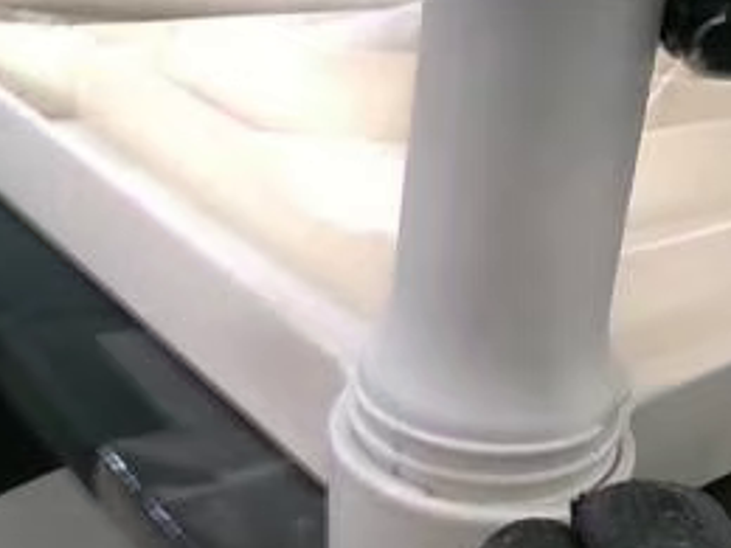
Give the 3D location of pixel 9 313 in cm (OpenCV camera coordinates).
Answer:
(-8.9, 1.1, 30.6)

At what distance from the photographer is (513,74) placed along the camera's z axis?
145 millimetres

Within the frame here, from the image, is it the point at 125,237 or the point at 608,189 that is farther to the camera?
the point at 125,237

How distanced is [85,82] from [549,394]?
26.9 cm

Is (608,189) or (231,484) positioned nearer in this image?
(608,189)

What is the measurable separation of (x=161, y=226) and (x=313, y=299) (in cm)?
5.4

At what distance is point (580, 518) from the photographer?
3.45 inches

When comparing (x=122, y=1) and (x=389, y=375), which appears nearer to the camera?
(x=389, y=375)

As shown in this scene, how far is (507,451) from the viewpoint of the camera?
6.81 inches

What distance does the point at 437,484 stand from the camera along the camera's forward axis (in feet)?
0.58

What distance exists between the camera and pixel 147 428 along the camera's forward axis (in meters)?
0.26

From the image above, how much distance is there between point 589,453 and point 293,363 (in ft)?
0.27

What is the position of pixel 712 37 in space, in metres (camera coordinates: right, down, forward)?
(0.045, -0.030, 0.149)

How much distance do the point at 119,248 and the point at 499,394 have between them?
15.9 cm

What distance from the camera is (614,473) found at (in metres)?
0.17

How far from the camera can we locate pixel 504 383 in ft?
0.56

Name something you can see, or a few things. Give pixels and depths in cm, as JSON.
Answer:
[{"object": "socket", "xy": [445, 512], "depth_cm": 17.5}]

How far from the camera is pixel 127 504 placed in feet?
0.78
